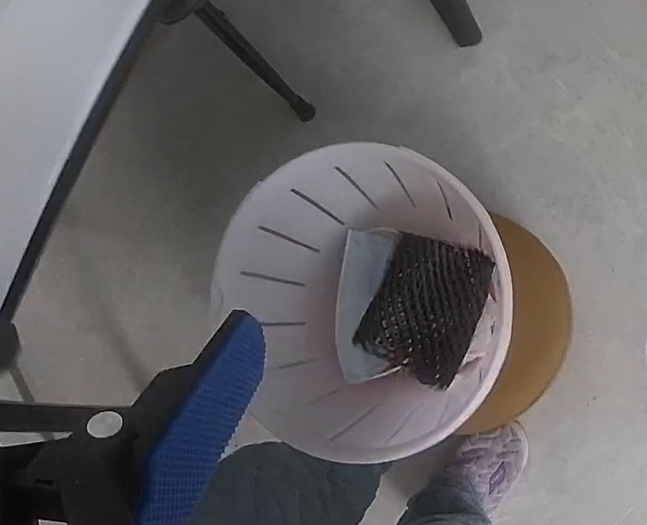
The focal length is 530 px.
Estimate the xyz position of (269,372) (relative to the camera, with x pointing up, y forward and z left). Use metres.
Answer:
(-0.099, 0.470, 0.051)

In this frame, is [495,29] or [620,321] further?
[495,29]

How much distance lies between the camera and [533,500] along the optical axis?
2.559 ft

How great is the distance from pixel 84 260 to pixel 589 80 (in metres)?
1.241

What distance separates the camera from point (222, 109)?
44.95 inches

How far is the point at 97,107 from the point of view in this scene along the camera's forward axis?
0.747 ft

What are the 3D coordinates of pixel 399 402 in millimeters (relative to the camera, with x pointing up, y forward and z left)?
(-150, 547, -75)

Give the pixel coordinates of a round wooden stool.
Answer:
(534, 322)

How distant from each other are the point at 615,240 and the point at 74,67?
80.7cm

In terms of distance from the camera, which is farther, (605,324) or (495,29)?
(495,29)

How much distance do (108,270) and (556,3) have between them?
117.3 centimetres

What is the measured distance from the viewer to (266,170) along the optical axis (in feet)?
3.499

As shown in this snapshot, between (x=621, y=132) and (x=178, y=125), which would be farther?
(x=178, y=125)

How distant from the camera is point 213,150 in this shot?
1.135 m

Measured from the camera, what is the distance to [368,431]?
1.550ft

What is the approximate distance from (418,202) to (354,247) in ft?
0.336

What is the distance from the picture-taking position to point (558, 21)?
841 millimetres

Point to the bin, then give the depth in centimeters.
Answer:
(286, 288), 50.4 centimeters

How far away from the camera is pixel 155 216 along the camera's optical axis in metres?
1.185
